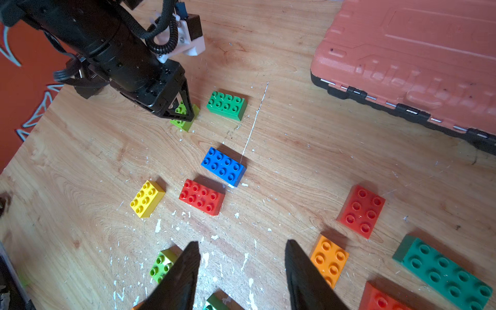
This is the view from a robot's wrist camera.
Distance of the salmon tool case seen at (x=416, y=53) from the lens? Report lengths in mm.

About 198 millimetres.

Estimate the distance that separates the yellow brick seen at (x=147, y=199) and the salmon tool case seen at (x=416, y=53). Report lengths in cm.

About 40.6 centimetres.

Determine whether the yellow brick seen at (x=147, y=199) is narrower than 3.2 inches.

Yes.

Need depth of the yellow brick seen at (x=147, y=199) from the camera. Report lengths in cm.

About 28.5 centimetres.

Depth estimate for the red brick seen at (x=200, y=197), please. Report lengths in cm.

About 26.0 centimetres.

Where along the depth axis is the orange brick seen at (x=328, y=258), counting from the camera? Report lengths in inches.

About 7.8 inches.

